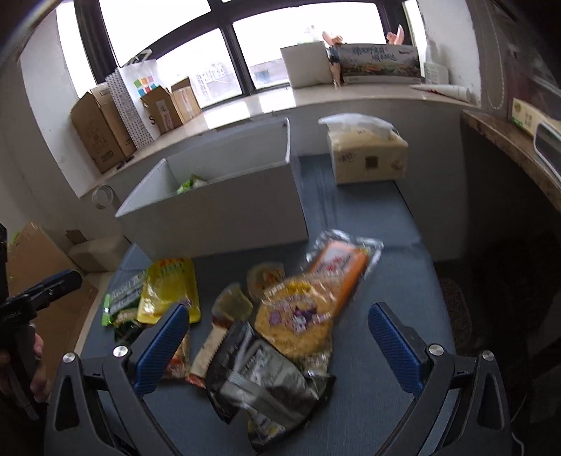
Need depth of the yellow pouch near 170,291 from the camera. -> 268 mm
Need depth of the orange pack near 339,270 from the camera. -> 232 mm
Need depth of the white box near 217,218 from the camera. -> 274 mm
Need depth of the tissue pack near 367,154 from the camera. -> 314 mm
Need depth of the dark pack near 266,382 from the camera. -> 139 mm
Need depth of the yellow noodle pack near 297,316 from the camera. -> 190 mm
